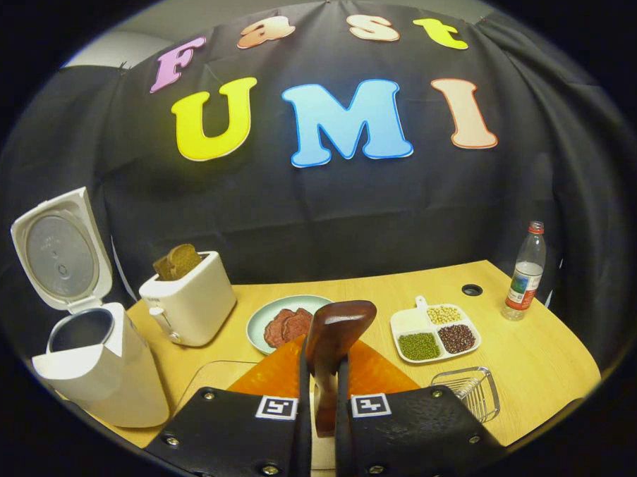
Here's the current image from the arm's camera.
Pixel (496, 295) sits 383 millimeters from the camera.
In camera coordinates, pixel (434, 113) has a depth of 487 millimeters.
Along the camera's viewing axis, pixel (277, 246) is 676 millimeters out.
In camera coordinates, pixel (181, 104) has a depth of 539 millimeters.
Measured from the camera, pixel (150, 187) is 642 millimeters away.
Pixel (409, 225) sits 601 millimeters from the camera.
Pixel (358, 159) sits 567 millimeters from the camera.
